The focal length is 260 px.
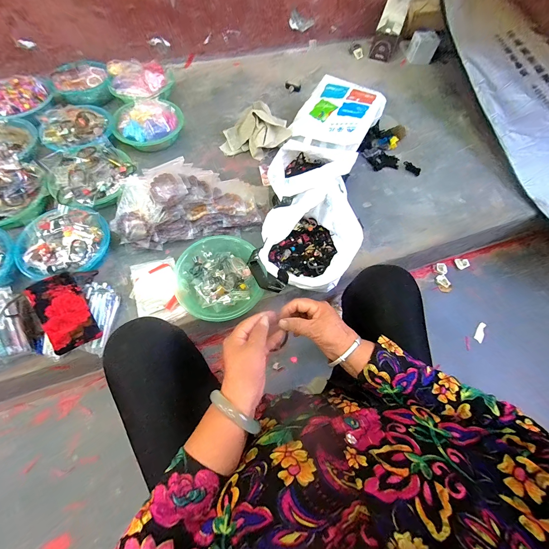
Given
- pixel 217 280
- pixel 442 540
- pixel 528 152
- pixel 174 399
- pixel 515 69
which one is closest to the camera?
pixel 442 540

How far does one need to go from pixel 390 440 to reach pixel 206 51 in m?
1.565

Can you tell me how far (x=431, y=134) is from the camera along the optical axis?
1.065 m

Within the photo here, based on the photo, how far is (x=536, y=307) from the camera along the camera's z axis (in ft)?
3.197

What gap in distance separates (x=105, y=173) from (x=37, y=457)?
2.679ft

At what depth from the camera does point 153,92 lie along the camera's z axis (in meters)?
0.967

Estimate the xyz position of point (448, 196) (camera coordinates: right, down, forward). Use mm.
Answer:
(614, -276, 921)

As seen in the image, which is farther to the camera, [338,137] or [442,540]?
[338,137]

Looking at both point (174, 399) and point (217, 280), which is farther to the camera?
point (217, 280)

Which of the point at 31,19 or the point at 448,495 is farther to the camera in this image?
the point at 31,19

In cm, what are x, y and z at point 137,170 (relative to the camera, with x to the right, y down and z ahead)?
(-43.3, -33.1, 82.6)

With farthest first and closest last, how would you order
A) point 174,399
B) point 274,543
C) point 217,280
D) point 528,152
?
1. point 528,152
2. point 217,280
3. point 174,399
4. point 274,543

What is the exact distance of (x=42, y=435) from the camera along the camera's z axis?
739mm

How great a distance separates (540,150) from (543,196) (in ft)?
0.575

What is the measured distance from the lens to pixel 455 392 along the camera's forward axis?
337 millimetres

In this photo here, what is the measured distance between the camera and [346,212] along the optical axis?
643 mm

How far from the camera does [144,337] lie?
44.1cm

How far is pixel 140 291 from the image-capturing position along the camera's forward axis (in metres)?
0.706

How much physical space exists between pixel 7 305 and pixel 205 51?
1275 mm

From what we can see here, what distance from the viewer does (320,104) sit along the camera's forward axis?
94.6 centimetres

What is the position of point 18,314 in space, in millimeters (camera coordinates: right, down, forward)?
(-610, 95, 622)

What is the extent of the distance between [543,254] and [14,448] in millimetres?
1841

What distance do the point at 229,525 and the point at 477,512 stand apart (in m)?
0.183
